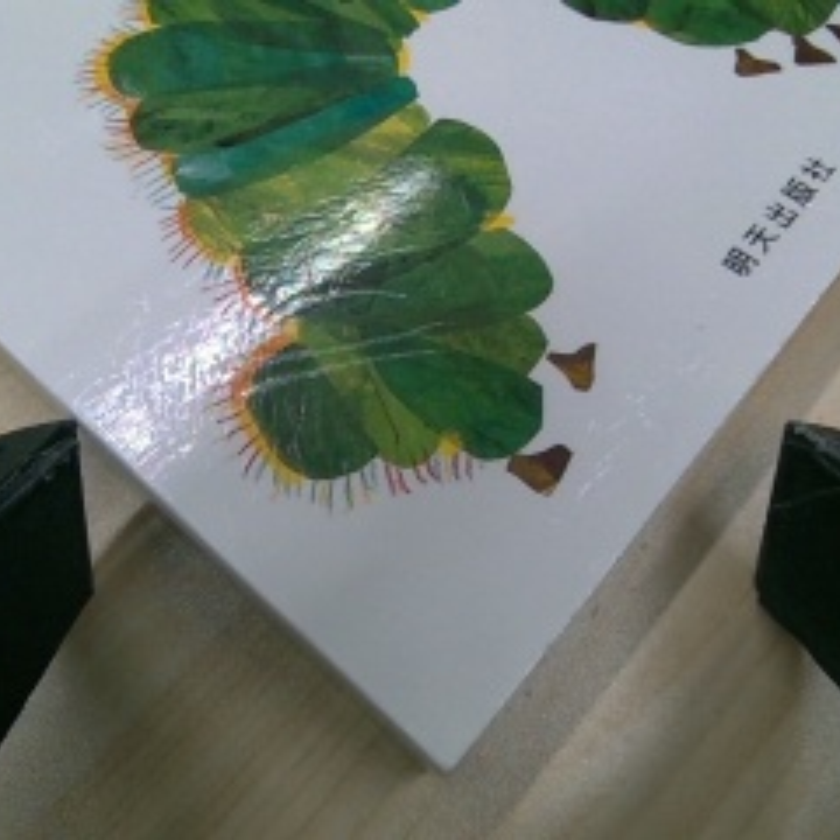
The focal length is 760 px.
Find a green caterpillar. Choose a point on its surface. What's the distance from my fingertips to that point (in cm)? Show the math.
Where the fingertips would meet: at (425, 471), depth ≈ 11.4 cm
Green caterpillar: at (341, 190), depth ≈ 9.9 cm
Ahead = object depth - fingertip depth = 9.9 - 11.4 = -1.5 cm
Right of the fingertips ≈ -1.2 cm
Down from the fingertips ≈ -3.7 cm
Distance = sqrt(ahead^2 + right^2 + down^2) = sqrt((-1.5)^2 + (-1.2)^2 + (-3.7)^2) = 4.2 cm
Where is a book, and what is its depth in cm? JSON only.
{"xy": [400, 253], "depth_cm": 9.5}
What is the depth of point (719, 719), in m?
0.093
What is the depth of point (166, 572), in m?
0.101
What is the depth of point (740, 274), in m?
0.096
